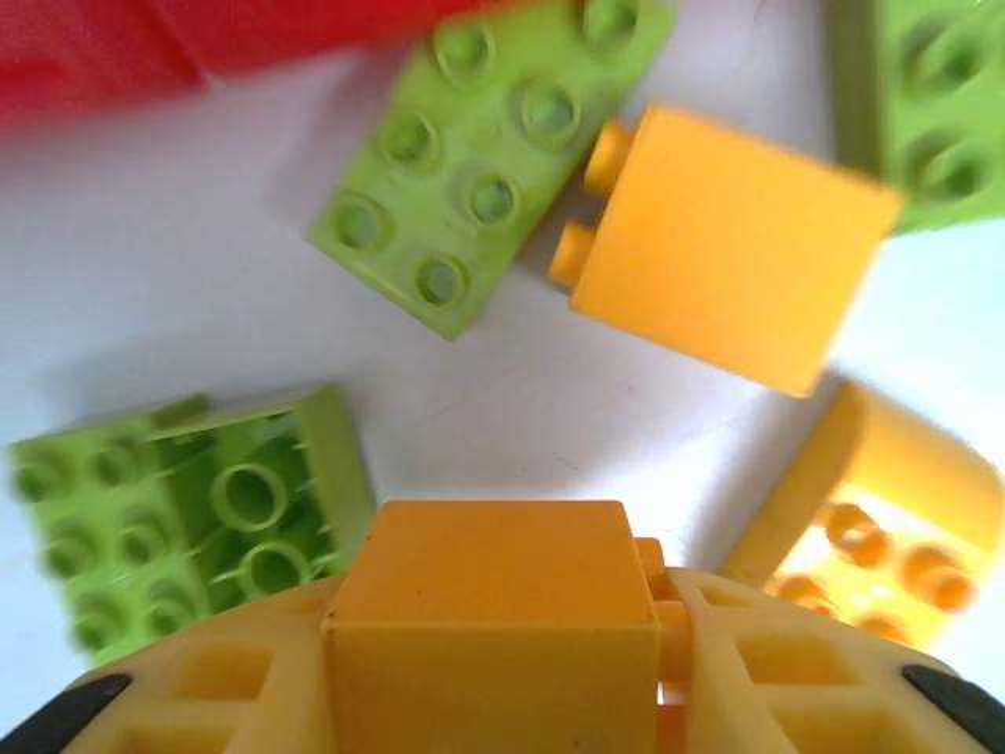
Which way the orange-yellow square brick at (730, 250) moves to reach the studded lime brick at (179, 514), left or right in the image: left.
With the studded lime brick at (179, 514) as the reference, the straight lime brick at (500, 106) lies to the right in the picture.
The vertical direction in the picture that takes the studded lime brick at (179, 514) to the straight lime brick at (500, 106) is up.
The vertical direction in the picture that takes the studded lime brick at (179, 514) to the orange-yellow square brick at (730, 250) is up.
